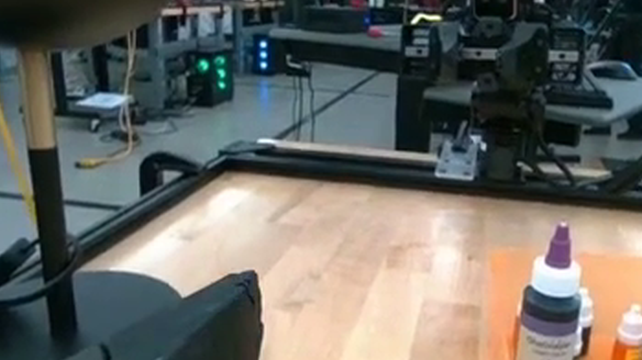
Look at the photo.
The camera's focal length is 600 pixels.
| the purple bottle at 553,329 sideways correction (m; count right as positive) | 0.074 |
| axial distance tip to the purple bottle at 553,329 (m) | 0.202 |
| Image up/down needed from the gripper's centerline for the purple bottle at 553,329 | down |
